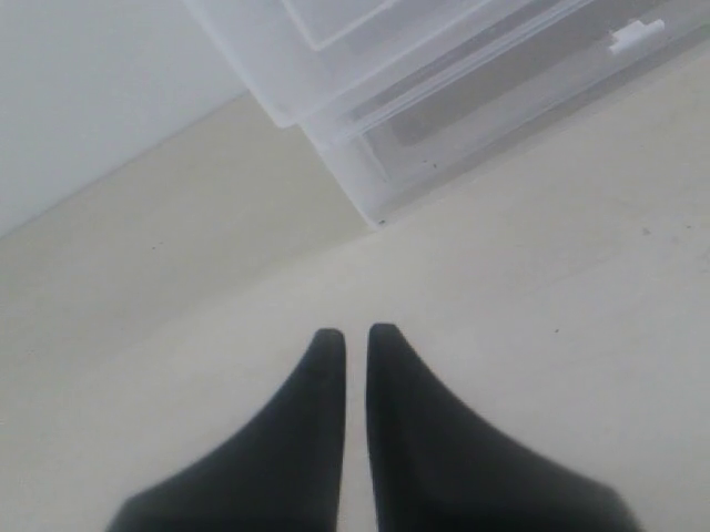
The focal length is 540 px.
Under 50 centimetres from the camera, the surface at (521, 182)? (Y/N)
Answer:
Y
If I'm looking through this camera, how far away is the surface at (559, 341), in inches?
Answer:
10.2 inches
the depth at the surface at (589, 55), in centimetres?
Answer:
33.9 centimetres
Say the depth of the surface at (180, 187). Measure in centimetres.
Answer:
49.9 centimetres
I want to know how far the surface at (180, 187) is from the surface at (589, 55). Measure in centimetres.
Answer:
34.9 centimetres
